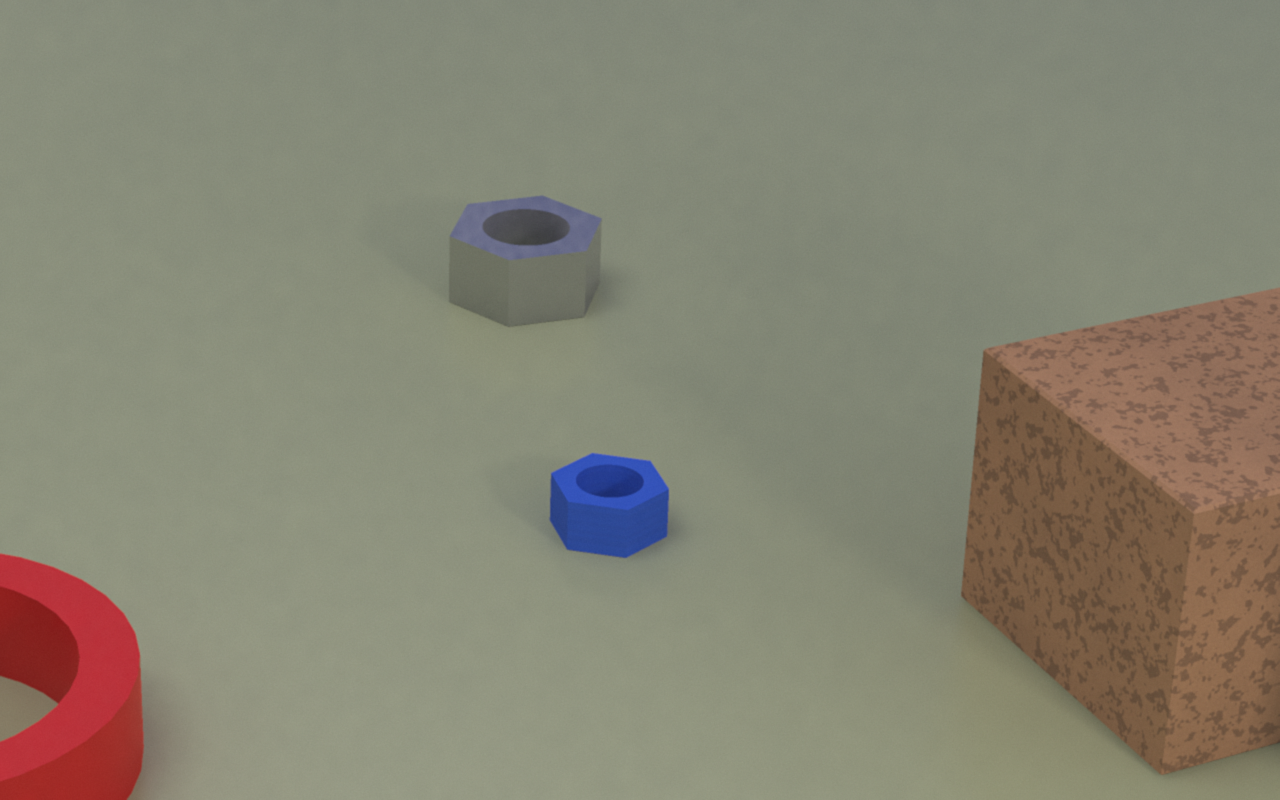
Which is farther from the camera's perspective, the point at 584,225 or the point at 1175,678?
the point at 584,225

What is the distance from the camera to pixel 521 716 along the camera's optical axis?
29.70 inches

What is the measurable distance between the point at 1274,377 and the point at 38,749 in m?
0.288

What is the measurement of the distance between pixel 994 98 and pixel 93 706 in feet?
1.544

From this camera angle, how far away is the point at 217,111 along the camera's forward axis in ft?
3.460

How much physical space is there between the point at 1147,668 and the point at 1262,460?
52 mm

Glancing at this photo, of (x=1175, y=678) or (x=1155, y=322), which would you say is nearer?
(x=1175, y=678)

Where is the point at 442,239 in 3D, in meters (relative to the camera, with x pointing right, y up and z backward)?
(-0.057, 0.046, -0.976)

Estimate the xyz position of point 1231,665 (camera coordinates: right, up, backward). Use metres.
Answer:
(0.129, -0.058, -0.736)

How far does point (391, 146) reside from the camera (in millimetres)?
1035

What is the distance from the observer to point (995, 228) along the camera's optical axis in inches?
39.24

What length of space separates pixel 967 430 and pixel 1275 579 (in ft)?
0.537

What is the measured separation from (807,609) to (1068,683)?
0.067 m

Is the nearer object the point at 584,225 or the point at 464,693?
the point at 464,693

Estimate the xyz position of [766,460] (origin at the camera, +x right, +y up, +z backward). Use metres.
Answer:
(0.032, -0.015, -0.865)

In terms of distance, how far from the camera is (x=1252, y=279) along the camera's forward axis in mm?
972

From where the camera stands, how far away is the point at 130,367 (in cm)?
89.8

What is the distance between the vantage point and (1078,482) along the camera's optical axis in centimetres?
74.9

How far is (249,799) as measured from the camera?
2.368 ft

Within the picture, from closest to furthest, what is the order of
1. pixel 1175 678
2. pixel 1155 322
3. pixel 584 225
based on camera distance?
pixel 1175 678
pixel 1155 322
pixel 584 225

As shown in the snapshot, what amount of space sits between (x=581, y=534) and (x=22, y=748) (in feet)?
0.565

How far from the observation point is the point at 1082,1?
1.167 meters

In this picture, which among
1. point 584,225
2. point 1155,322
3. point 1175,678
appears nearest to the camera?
point 1175,678
